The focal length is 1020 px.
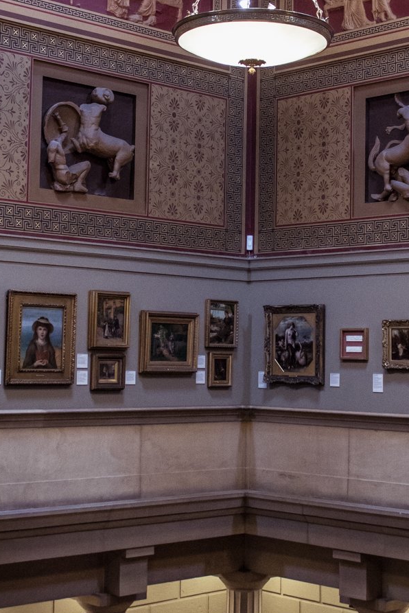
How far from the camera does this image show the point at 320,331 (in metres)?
10.8

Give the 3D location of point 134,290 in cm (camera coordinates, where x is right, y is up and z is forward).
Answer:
(-72, 17, 1065)

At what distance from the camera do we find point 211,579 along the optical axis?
13.3 metres

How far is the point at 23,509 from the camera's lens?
9618 mm

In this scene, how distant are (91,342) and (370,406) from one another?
2873 millimetres

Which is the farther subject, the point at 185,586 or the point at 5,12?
the point at 185,586

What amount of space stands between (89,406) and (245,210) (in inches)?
118

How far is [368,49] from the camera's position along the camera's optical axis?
35.0ft

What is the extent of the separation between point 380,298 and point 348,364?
0.79 meters

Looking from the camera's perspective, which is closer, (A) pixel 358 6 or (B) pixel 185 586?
(A) pixel 358 6

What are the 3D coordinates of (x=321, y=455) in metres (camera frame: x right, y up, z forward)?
(1.22, -1.55, 10.67)

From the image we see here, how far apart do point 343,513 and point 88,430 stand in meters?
2.64

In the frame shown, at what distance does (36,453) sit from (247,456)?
8.60 ft

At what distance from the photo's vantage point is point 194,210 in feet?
36.9

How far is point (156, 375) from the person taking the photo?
10.7 m

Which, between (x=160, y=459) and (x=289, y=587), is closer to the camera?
(x=160, y=459)

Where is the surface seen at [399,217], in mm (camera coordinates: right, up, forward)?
(1967, 895, 10257)

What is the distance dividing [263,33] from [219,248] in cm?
406

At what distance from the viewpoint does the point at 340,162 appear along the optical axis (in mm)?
10863

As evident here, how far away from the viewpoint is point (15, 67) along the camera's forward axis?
989 centimetres

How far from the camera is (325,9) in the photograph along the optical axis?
11.2 m
